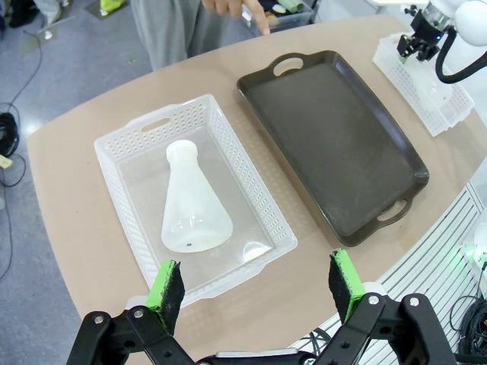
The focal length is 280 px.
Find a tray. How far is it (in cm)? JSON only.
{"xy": [131, 153], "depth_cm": 46.4}
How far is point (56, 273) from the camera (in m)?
1.145
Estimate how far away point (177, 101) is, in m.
0.523
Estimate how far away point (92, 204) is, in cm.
43.6
